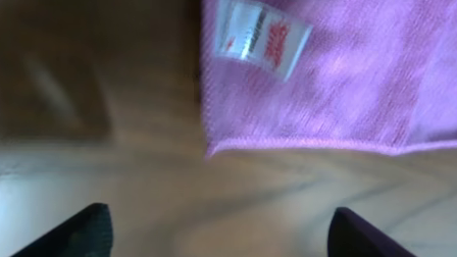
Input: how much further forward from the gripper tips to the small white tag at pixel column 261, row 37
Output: 1.9 inches forward.
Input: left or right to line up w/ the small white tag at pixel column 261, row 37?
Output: Easy: right.
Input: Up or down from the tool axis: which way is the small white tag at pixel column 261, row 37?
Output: Go up.
